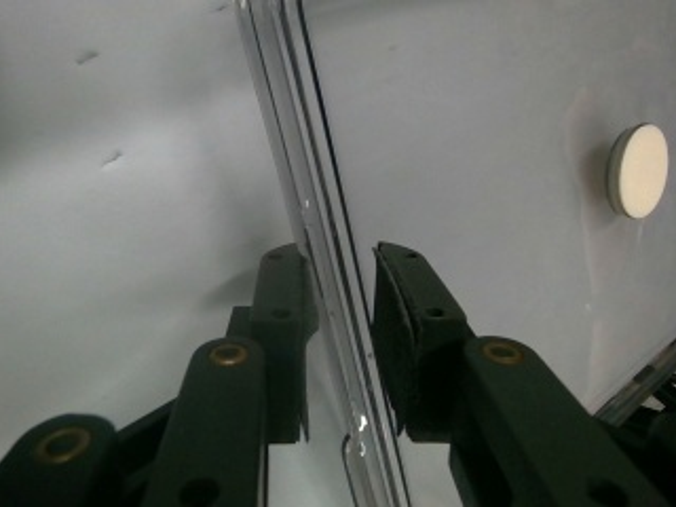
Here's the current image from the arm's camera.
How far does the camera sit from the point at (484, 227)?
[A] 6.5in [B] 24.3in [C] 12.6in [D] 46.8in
A
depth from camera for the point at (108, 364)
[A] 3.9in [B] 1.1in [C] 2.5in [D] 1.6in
A
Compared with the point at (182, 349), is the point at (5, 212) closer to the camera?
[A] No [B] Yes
B
